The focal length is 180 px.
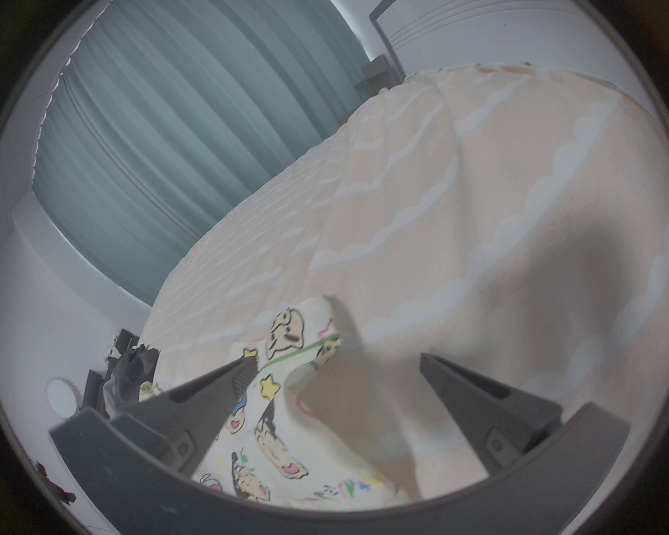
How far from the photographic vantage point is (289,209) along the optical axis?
38.1 cm

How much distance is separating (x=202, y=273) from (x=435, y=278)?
628 mm

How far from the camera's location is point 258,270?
0.931 ft

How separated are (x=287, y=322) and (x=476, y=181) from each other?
0.552 feet

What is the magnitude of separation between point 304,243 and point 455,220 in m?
0.179

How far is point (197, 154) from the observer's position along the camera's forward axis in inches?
34.78

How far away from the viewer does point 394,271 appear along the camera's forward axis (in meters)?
0.134

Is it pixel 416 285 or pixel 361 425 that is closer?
pixel 361 425

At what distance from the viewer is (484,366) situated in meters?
0.067

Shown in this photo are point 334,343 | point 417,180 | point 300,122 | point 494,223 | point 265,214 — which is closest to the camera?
point 494,223

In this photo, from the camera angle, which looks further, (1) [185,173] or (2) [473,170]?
(1) [185,173]

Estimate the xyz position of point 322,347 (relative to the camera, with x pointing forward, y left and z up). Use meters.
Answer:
(0.124, 0.008, -0.057)

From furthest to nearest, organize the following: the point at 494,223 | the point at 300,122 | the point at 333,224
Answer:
the point at 300,122
the point at 333,224
the point at 494,223

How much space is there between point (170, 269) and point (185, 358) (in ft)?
6.173

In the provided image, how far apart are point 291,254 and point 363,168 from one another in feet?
0.491

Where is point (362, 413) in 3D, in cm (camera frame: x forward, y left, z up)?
(9.0, -1.7, -8.8)

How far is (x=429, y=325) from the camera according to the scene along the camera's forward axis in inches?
3.92

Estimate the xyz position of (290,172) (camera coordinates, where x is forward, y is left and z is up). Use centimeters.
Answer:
(65.0, 17.3, 37.4)

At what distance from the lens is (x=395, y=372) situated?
9.9cm

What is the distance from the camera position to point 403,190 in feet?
0.519

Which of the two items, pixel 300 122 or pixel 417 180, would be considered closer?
pixel 417 180

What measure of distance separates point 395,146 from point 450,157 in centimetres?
9.5

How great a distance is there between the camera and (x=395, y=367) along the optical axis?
0.101 meters
